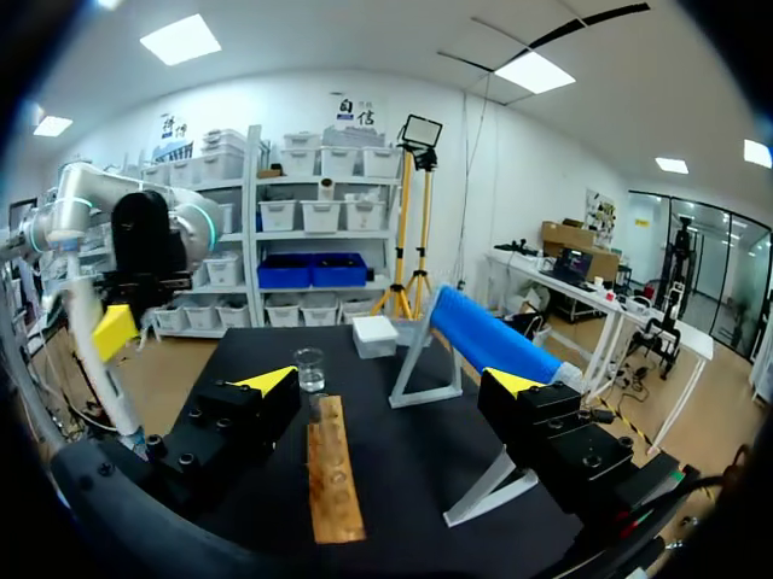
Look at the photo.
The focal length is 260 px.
Tell me if the white box would slide into a 5.1 centimeters opening without touching the sides. Write 1 for yes and 0 for no. Answer: 0
Please estimate how far the rack at x=332, y=473 lies from the white box at x=376, y=335. I need it in cm. Digits only. Answer: 42.5
Estimate the camera's range to the white box. I need it in cm. Digits only. Answer: 66.0
